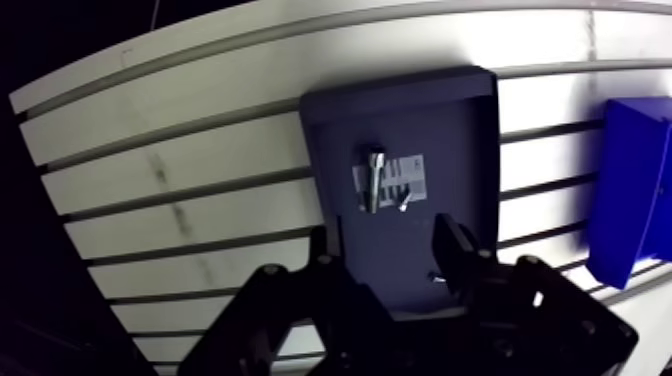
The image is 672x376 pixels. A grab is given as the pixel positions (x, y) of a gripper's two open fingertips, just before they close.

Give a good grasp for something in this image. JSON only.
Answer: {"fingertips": [[314, 210], [407, 173]]}

